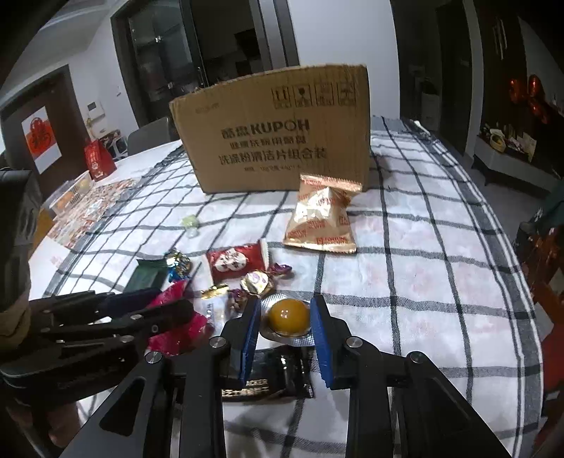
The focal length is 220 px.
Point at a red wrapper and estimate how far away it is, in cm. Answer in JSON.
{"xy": [232, 263], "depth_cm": 17.5}
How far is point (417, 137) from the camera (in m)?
0.37
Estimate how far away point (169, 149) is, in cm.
62.0
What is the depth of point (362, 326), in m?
0.14
